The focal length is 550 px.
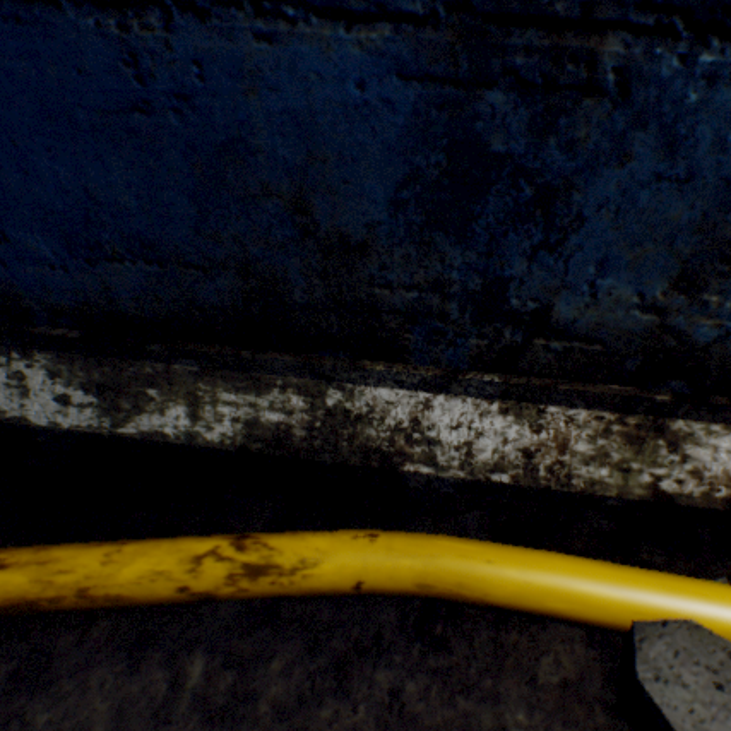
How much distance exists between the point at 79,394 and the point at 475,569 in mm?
702

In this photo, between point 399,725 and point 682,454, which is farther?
point 682,454

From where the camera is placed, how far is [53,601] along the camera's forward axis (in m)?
0.71

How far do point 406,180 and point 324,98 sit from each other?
13cm

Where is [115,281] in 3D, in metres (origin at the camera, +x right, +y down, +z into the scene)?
(-0.37, -0.13, 0.88)

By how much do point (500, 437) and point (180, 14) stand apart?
0.67 meters

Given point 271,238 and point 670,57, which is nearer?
point 670,57

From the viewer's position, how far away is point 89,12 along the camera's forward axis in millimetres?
661

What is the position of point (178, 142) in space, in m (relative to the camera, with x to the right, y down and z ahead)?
(-0.23, -0.28, 0.73)

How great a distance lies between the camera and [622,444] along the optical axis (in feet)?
2.55

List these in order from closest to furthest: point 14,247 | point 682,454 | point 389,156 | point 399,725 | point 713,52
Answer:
point 713,52 < point 399,725 < point 389,156 < point 682,454 < point 14,247

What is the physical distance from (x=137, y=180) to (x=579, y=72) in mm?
569

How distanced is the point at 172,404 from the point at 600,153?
73 cm

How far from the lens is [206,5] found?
63 cm

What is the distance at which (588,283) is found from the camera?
70 centimetres

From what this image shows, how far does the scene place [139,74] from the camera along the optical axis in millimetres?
688

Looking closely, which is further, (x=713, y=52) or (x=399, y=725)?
(x=399, y=725)

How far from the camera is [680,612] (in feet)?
2.00

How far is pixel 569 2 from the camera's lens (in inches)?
21.1

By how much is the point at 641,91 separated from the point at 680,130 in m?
0.06

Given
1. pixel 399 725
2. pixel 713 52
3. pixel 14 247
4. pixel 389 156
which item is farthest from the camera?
pixel 14 247

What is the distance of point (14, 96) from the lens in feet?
2.44

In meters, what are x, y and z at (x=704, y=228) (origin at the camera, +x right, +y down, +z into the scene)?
(0.41, -0.17, 0.62)
